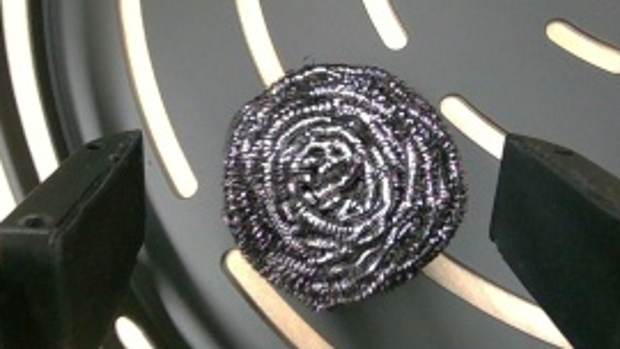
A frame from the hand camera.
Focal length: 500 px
What distance separates the round steel-wool scourer @ column 347, row 189 from the camera (millimeters)?
The camera is 112 mm from the round steel-wool scourer @ column 347, row 189.
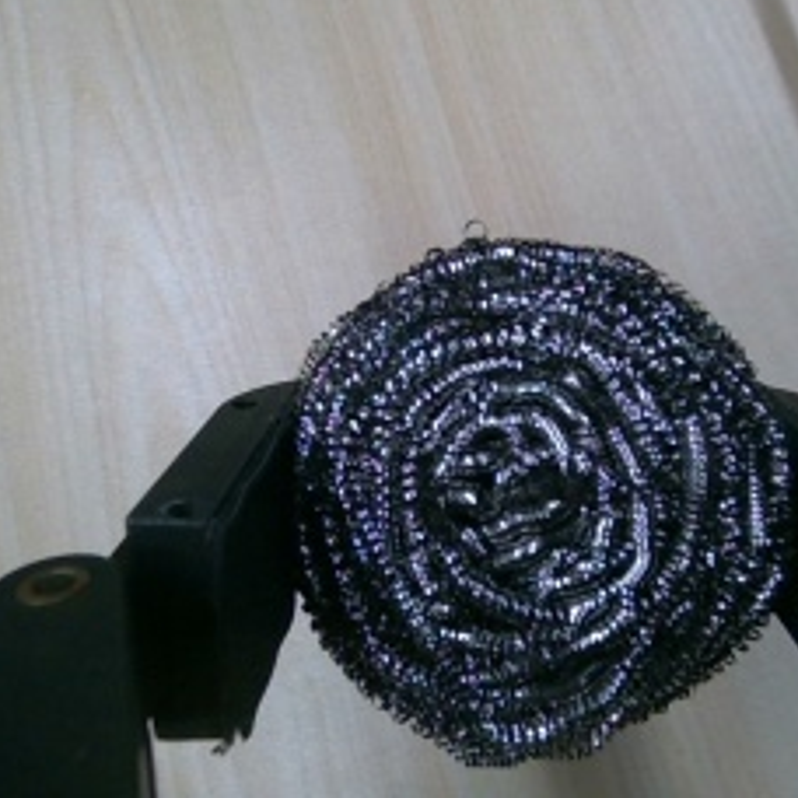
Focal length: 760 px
What distance separates the round steel-wool scourer @ column 547, row 470 from the camera (millimeters)?
The camera is 69 mm from the round steel-wool scourer @ column 547, row 470.
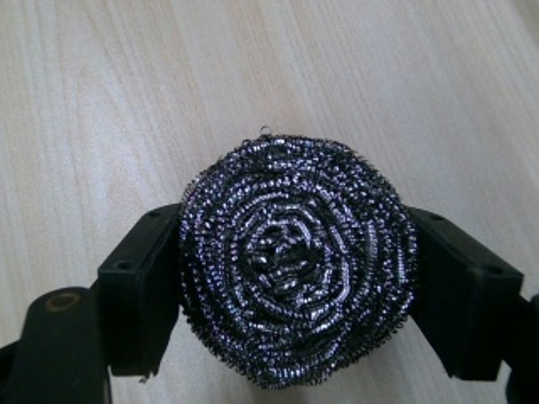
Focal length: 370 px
What distance separates the round steel-wool scourer @ column 300, row 246 from the camera (millimeters)?
The camera is 68 mm from the round steel-wool scourer @ column 300, row 246.
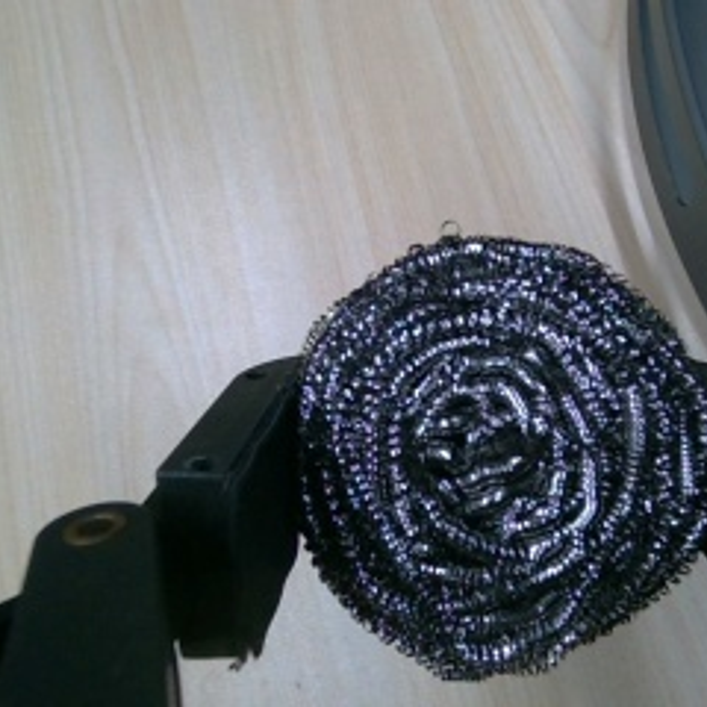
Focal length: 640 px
What distance separates the round steel-wool scourer @ column 511, row 431 from the camera (millimeters)?
The camera is 69 mm from the round steel-wool scourer @ column 511, row 431.
